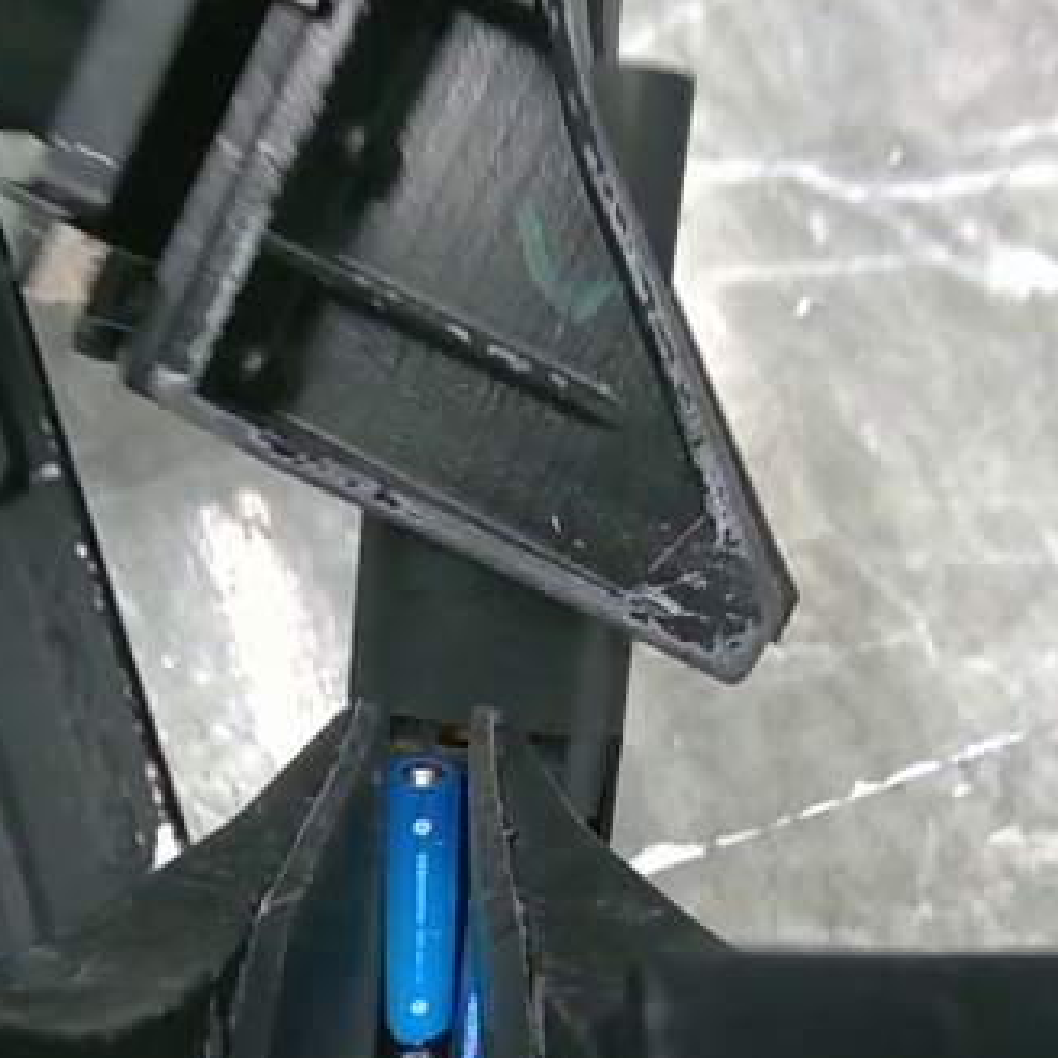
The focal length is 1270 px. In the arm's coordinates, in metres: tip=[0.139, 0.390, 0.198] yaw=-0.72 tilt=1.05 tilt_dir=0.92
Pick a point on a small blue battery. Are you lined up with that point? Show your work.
Small blue battery: at (417, 946)
Spot straight below the gripper: (539, 773)
Gap right in the picture ≈ -0.003 m
Gap up in the picture ≈ -0.025 m
Picture right, in the arm's axes = (cos(yaw), sin(yaw)) = (cos(-0.72), sin(-0.72)) = (0.752, -0.659)
Picture up, in the arm's axes = (-sin(yaw), cos(yaw)) = (0.659, 0.752)
Move = gap right × picture right + gap up × picture up = -0.003 × (0.752, -0.659) + (-0.025) × (0.659, 0.752) = (-0.019, -0.017) m
New position = tip + move = (0.139, 0.390) + (-0.019, -0.017) = (0.120, 0.373) m
Distance to move = √((-0.019)² + (-0.017)²) = 0.025 m
Lined up (within 0.02 m)? 0.025 ≥ 0.02, so no
